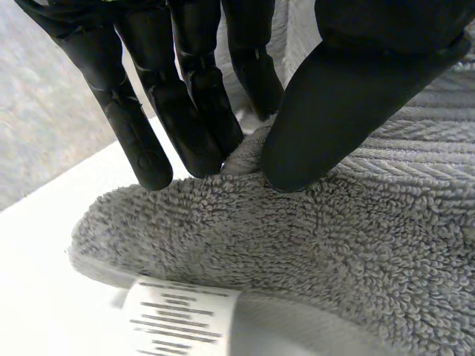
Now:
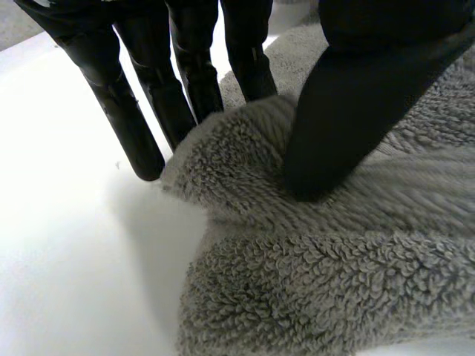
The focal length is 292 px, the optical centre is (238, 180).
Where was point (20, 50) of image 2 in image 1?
[79, 170]
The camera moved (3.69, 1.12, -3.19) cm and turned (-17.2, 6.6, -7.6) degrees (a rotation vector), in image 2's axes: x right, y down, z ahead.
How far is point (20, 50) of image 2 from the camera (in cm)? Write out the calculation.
In image 1: (79, 170)
Lens distortion: small
Corrected for the turn = (79, 170) rotated by (17.2, -6.6, 7.6) degrees = (28, 47)
Disparity in x = 28 - 20 = 8 px, too small to triangulate
Depth ≈ 48.6 cm
